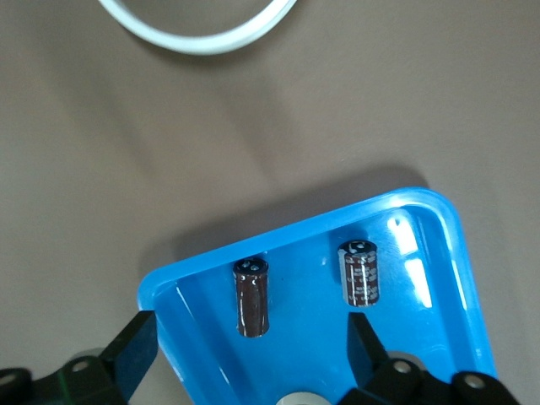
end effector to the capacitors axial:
3.8 in.
